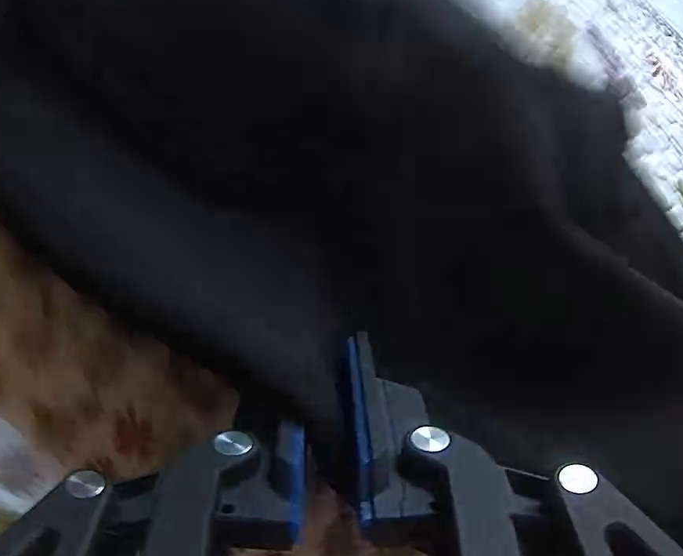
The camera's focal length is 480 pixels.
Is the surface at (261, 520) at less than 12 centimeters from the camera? yes
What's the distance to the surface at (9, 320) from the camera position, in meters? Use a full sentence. In camera coordinates, the surface at (9, 320) has a depth of 0.112 meters.
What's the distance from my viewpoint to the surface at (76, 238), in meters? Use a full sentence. The camera is separated from the surface at (76, 238) by 0.108 meters.
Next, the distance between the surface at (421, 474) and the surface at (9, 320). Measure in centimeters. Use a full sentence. As the crow flies, the surface at (421, 474) to the surface at (9, 320) is 11.5 centimeters.
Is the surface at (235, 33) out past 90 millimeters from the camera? yes
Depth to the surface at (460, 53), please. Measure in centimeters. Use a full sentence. Measured from the camera, the surface at (460, 53) is 16.1 centimeters away.
